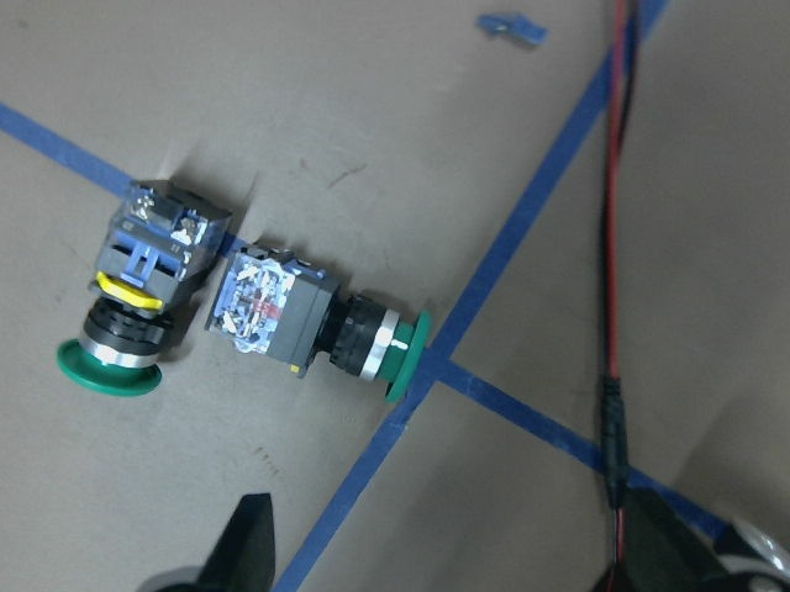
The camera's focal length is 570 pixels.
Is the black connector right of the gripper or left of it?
right

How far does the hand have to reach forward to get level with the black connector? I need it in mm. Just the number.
85

